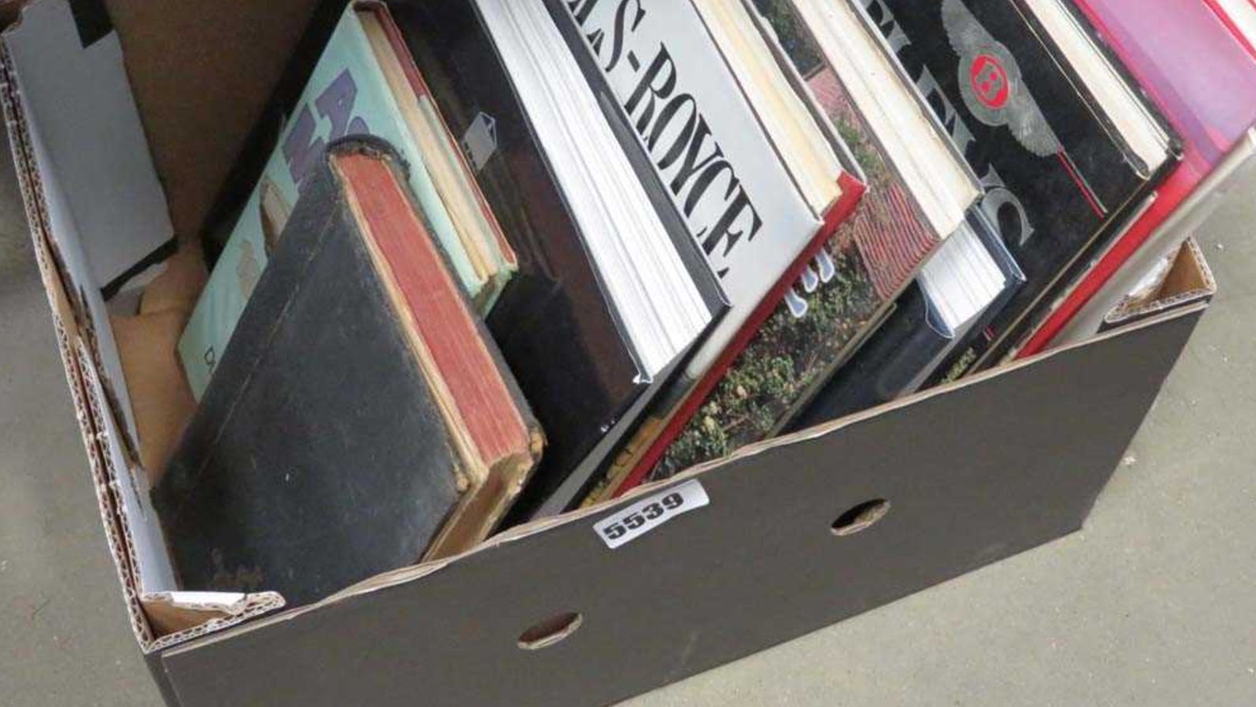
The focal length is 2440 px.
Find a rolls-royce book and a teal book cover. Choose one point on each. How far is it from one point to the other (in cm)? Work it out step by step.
Rolls-royce book: at (687, 67), depth ≈ 107.5 cm
Teal book cover: at (296, 154), depth ≈ 123.8 cm
Difference across the image ≈ 19.9 cm
Depth difference = 123.8 − 107.5 = 16.3 cm
Total distance = √(difference across the image² + depth difference²) = √(19.9² + 16.3²) = 25.7 cm
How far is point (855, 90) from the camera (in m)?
1.062
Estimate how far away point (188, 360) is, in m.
1.291
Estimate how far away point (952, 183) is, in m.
1.039
